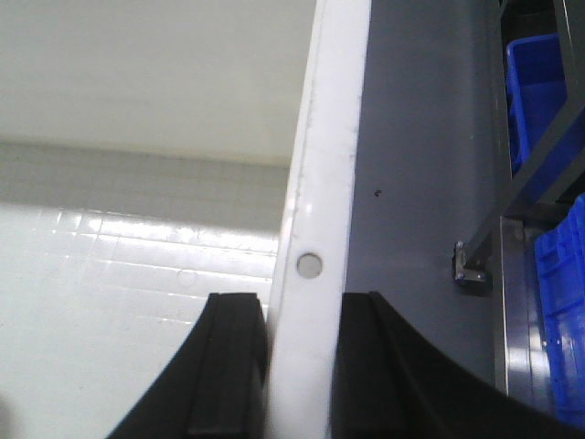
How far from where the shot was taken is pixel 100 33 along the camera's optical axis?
246mm

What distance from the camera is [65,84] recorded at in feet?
0.969

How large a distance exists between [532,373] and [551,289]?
0.144 metres

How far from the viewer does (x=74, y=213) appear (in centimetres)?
36.0

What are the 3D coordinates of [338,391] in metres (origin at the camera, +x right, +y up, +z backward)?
(0.009, -0.035, -0.084)

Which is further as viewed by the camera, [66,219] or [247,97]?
[66,219]

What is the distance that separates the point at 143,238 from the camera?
1.136 ft

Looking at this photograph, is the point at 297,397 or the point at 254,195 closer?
the point at 297,397

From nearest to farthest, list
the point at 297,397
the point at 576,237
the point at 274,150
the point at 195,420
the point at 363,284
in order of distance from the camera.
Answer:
the point at 195,420 < the point at 297,397 < the point at 274,150 < the point at 576,237 < the point at 363,284

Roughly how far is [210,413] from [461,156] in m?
1.090

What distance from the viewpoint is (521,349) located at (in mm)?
779

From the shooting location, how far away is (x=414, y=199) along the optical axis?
1.052m

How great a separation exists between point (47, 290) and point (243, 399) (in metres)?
0.313

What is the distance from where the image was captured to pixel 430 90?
3.709 feet

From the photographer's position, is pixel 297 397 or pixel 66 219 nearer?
pixel 297 397

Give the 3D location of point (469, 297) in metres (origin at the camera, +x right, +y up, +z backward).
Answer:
(0.396, -0.205, -1.006)

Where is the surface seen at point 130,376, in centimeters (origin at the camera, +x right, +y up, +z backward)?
(-10.9, -11.6, -30.9)

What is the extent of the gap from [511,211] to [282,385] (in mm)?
911

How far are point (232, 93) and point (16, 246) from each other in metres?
0.217

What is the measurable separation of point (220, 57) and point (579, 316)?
668mm

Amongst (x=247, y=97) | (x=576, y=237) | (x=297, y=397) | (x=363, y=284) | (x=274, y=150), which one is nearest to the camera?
(x=297, y=397)

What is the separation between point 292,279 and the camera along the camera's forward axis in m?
0.107

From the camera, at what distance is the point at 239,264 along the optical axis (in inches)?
13.04
